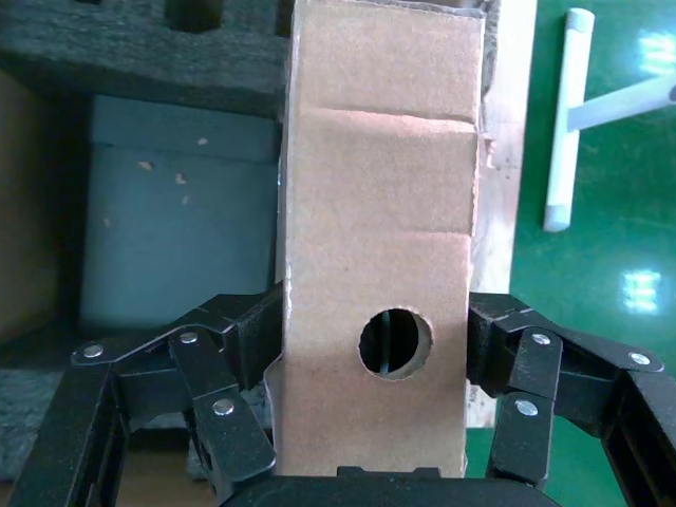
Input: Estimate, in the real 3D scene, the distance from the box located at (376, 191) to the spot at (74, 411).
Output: About 8.5 centimetres.
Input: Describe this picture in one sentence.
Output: A black two-fingered gripper is on either side of a brown cardboard piece with a round hole, with a blue-grey box-like object in grey foam on the left and a white T-shaped object on a shiny green surface on the right.
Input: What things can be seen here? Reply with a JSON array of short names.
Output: ["black gripper", "brown cardboard piece with a round hole", "grey foam", "blue-grey box-like object", "white T-shaped object", "green surface"]
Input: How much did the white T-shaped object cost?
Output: I can't tell its price from a photo.
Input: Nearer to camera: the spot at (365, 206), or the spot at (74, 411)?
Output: It looks like the spot at (74, 411) is nearer.
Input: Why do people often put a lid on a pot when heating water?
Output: A lid keeps the heat in, so the water boils sooner.
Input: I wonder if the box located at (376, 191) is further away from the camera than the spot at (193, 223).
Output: no
